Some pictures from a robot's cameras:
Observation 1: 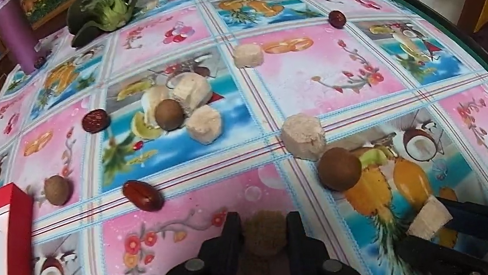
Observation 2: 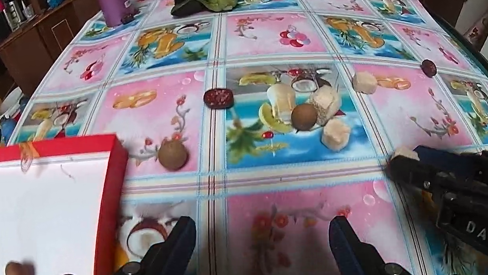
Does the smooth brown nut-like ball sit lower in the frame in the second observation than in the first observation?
no
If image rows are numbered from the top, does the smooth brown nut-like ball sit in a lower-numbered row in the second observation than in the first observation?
yes
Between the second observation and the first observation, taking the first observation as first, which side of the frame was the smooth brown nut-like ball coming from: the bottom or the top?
the bottom
